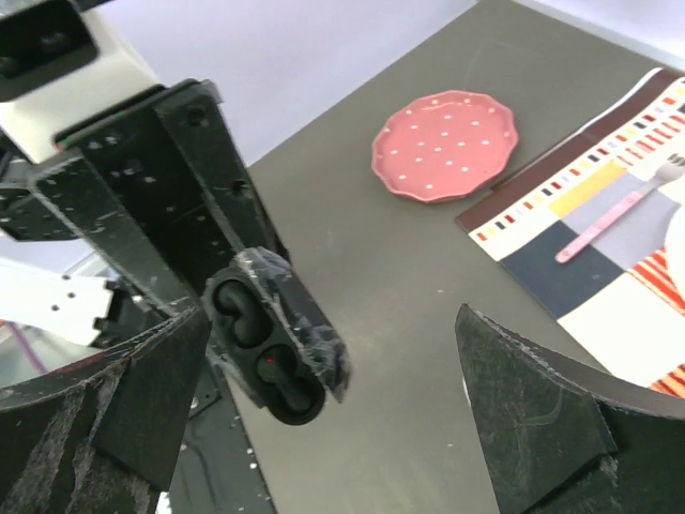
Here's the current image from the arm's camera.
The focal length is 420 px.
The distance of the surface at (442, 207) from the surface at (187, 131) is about 0.44 meters.
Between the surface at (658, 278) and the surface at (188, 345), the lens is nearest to the surface at (188, 345).
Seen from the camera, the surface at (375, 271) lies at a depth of 0.54 meters.
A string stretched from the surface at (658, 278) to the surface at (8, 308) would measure 0.65 meters.
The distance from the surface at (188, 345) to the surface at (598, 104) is 0.61 meters.
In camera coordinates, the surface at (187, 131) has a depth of 0.16 meters.
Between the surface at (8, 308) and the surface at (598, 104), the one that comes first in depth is the surface at (8, 308).
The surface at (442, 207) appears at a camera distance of 0.55 meters.
